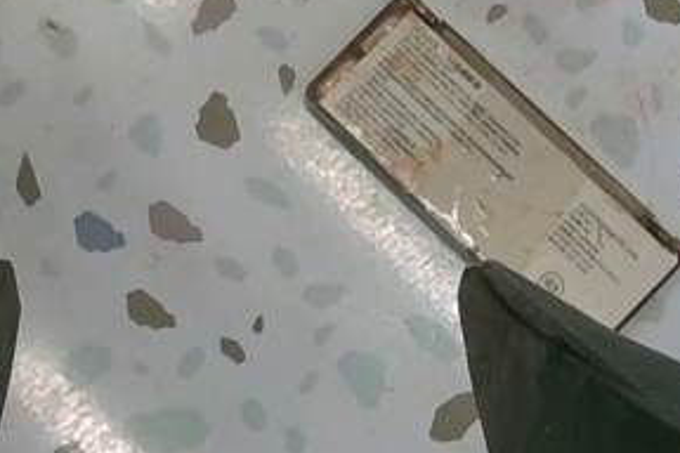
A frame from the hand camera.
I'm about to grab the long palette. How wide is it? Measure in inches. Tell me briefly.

The real-world width of the long palette is close to 2.1 inches.

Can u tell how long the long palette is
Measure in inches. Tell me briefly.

Along its longest axis, the long palette measures 5.1 inches.

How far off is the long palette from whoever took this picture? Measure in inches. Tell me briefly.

In camera coordinates, the long palette has a depth of 12.1 inches.

